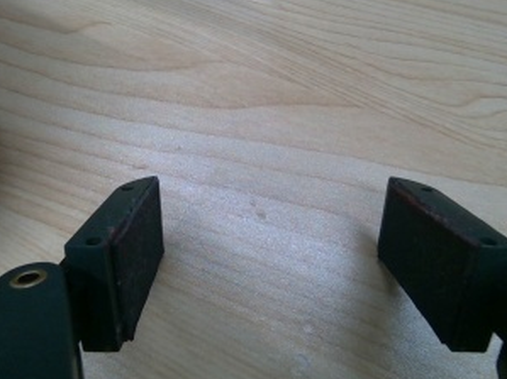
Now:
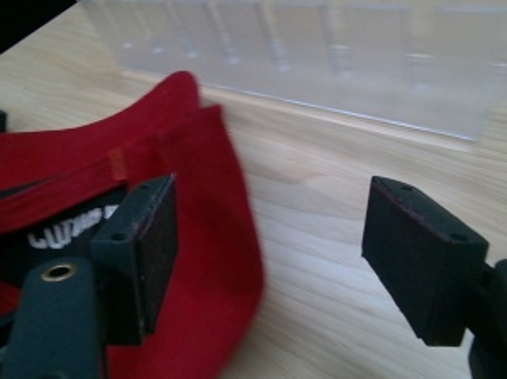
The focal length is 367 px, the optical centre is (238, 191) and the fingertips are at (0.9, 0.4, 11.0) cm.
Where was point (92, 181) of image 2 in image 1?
out of view
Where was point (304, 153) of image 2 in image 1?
out of view
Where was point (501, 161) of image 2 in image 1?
[297, 14]
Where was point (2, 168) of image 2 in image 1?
out of view
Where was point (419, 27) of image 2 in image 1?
out of view
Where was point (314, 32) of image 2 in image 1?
out of view
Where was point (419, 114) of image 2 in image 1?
out of view
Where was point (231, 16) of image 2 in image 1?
out of view
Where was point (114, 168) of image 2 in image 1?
out of view
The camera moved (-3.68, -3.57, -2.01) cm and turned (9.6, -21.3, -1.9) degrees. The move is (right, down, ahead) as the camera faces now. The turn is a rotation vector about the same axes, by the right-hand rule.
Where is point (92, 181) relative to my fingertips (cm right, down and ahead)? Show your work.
In image 1: out of view, so can't triangulate
Depth by eye: about 21.4 cm
Right of the camera = (x - centre x) * depth / focal length = (92 - 238) * 21.4 / 367 = -8.5 cm
Down from the camera = (y - centre y) * depth / focal length = (181 - 191) * 21.4 / 367 = -0.6 cm
From the fingertips = (right, down, depth) - fingertips = (-8.5, -0.6, 21.4) - (0.9, 0.4, 11.0) = (-9.4, -1.0, 10.4) cm
Would closing now pinch that exact spot? no
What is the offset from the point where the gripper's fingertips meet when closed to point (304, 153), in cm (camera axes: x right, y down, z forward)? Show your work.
In image 1: out of view, so can't triangulate
Depth by eye: about 20.7 cm
Right of the camera = (x - centre x) * depth / focal length = (304 - 238) * 20.7 / 367 = 3.7 cm
Down from the camera = (y - centre y) * depth / focal length = (153 - 191) * 20.7 / 367 = -2.1 cm
From the fingertips = (right, down, depth) - fingertips = (3.7, -2.1, 20.7) - (0.9, 0.4, 11.0) = (2.8, -2.5, 9.7) cm
Would closing now pinch that exact spot? no
